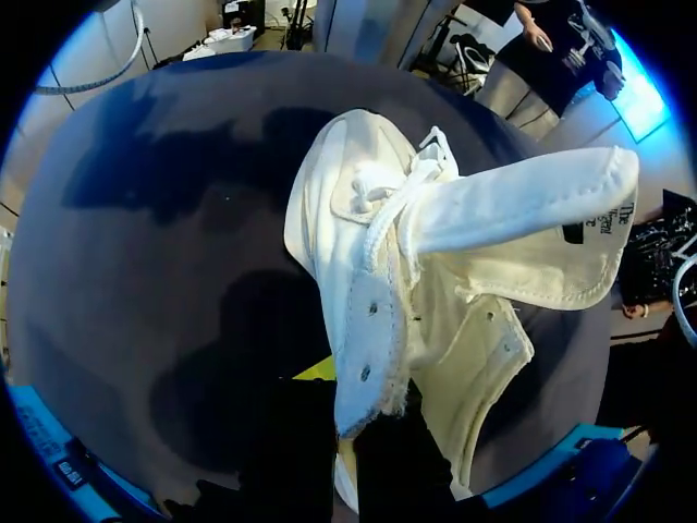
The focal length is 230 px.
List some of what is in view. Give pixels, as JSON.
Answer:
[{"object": "white shoe", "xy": [436, 295]}, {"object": "tongue", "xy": [523, 201]}]

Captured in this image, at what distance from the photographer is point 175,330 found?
0.143 m

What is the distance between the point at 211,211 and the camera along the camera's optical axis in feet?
0.555

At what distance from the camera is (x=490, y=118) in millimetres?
294

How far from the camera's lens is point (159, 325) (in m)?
0.140

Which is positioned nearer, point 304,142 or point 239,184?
point 239,184

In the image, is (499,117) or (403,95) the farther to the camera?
(499,117)

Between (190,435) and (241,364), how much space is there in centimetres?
9.4

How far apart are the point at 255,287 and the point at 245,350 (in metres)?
0.049

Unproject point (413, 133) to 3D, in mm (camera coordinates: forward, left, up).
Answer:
(232, -79, 158)

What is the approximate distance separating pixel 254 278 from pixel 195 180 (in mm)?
115

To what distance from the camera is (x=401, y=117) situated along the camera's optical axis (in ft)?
0.774

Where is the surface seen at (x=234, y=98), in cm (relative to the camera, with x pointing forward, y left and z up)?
(20.0, 13.6, 20.5)

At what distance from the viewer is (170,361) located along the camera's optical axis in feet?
0.446

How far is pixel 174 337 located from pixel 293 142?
0.206 m

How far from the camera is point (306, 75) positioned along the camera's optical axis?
0.747ft

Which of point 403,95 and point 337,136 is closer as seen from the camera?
point 337,136

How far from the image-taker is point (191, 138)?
0.179 metres
